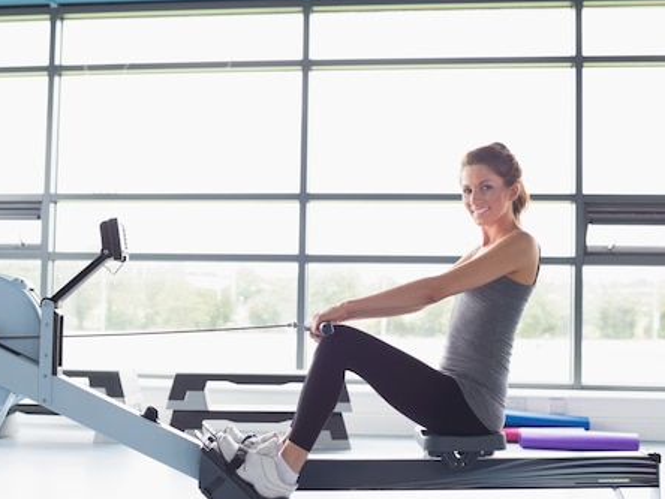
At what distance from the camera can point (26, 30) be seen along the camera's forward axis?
16.6ft

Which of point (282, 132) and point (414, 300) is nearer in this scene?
point (414, 300)

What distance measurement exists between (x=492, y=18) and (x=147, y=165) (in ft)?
8.73

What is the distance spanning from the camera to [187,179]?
4848 millimetres

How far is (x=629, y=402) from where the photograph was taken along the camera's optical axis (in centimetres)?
447

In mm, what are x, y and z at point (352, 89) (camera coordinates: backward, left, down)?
(-4940, -140, -1148)

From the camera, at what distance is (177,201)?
4.81 metres

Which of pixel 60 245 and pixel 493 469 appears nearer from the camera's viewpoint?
pixel 493 469

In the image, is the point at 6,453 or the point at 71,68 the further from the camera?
the point at 71,68

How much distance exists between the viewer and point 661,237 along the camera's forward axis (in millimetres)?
4755

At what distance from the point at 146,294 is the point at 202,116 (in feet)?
4.50

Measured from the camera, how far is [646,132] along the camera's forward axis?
15.9 ft

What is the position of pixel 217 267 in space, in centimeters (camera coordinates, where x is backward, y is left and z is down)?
(-482, 82, 13)

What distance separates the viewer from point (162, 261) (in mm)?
4775

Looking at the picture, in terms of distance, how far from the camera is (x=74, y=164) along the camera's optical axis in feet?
16.2

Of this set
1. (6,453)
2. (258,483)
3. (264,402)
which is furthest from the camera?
(264,402)

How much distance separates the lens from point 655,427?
448cm

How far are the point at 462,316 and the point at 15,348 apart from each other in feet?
4.69

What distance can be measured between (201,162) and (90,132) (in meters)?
0.88

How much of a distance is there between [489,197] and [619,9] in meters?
3.46

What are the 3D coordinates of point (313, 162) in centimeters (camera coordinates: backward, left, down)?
(-485, 14, -62)

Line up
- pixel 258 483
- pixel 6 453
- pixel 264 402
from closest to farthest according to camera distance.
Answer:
pixel 258 483 < pixel 6 453 < pixel 264 402

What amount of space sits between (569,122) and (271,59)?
2115mm
